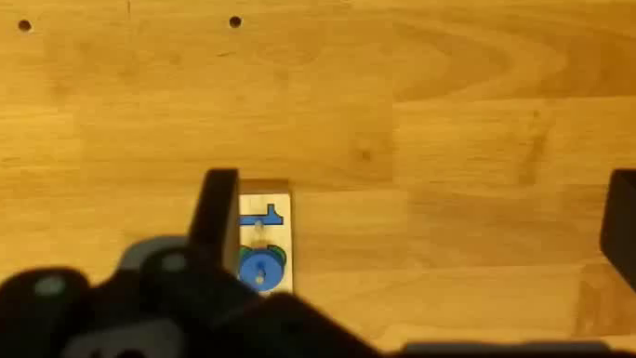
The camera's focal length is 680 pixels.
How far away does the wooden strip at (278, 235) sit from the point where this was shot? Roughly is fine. 58 centimetres.
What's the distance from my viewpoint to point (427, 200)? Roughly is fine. 58 centimetres.
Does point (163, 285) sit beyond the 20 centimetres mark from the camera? No.
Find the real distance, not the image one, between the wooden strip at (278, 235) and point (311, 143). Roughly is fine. 8 centimetres.
